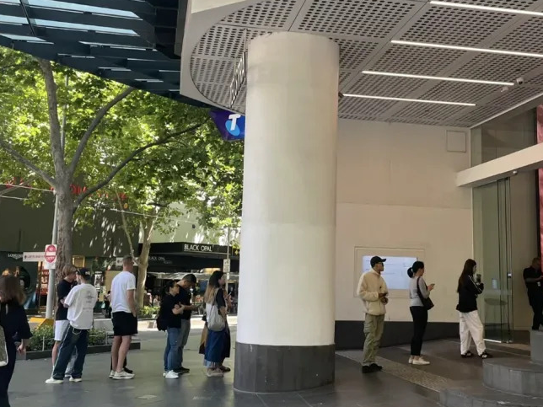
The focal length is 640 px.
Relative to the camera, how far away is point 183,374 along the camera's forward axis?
988 centimetres

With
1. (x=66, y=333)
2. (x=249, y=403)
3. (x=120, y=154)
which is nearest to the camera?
(x=249, y=403)

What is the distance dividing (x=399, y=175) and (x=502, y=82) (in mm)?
3038

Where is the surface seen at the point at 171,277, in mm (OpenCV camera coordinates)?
(-6026, 4476, 38690)

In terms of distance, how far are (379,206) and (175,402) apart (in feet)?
20.4

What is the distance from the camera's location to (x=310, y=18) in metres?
7.93

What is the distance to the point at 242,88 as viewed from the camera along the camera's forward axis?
991 cm

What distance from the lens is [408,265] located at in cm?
1231

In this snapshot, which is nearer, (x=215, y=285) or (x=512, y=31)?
(x=512, y=31)

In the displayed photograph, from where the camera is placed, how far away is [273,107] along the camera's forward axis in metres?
8.21

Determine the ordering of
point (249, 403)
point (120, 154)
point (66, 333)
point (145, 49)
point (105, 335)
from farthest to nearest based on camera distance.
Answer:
point (120, 154)
point (105, 335)
point (145, 49)
point (66, 333)
point (249, 403)

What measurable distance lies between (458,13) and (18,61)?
11.7m

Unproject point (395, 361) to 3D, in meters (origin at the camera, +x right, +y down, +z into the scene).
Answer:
(2.01, 2.55, 10.34)

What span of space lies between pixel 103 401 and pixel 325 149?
4.13 metres

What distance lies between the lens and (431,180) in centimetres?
1272

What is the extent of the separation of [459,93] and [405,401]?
5.68 metres

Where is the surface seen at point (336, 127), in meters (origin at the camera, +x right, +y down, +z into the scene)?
(0.87, -1.03, 8.64)

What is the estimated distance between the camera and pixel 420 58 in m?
9.09

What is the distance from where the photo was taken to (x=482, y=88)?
10.5m

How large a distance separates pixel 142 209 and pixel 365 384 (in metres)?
21.5

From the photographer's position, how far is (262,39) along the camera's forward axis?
8402 millimetres

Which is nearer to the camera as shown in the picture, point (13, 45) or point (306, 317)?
point (306, 317)

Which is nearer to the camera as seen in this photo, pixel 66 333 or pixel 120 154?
pixel 66 333
